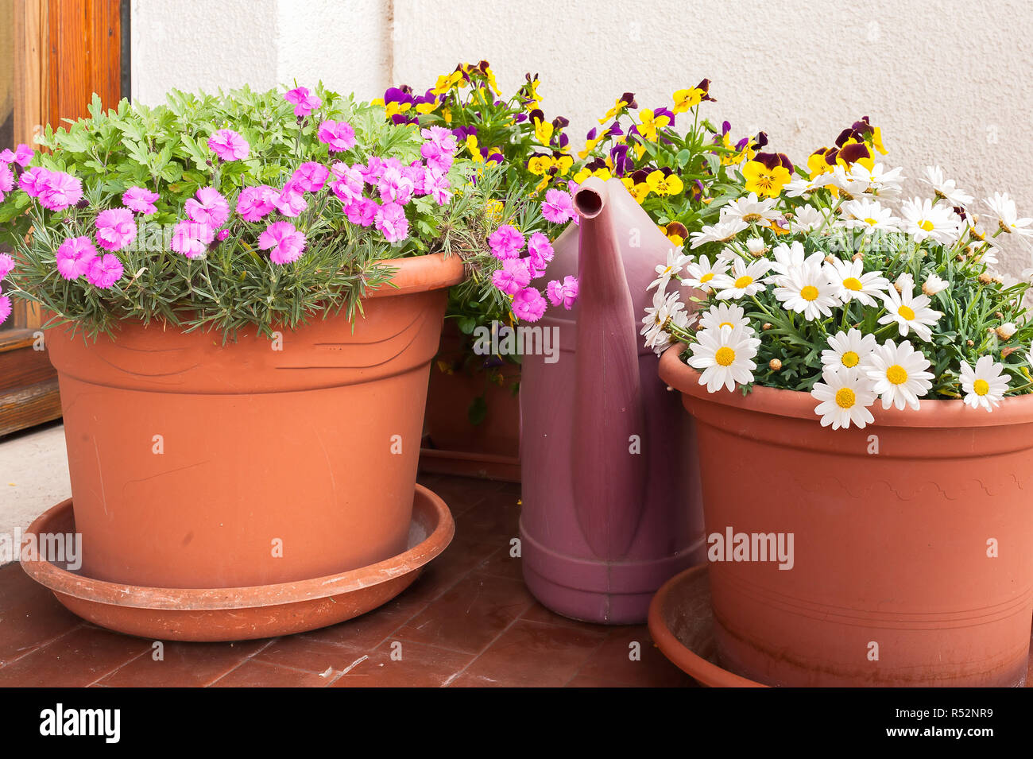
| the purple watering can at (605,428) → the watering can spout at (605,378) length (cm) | 4 |
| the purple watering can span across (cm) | 13 |
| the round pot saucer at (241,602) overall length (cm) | 31 |
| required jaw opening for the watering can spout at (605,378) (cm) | 4 |
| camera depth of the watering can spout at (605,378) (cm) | 105 |
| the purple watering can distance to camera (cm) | 107 |
